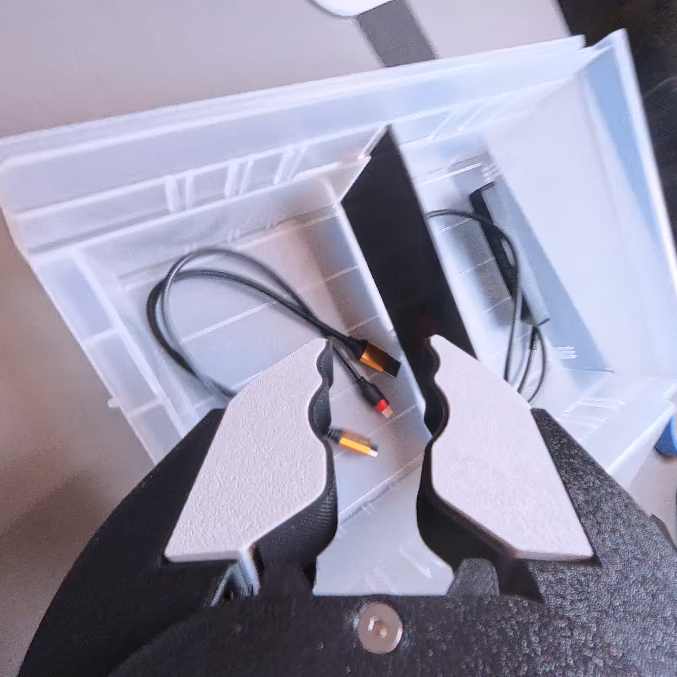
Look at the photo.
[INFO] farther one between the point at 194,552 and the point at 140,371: the point at 140,371
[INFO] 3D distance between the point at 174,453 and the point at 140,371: 0.089 m
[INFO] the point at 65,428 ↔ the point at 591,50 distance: 0.329 m
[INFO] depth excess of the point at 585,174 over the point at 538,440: 0.156 m
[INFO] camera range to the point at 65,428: 0.194 m
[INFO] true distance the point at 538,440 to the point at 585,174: 0.233 m
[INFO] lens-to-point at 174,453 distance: 0.084 m
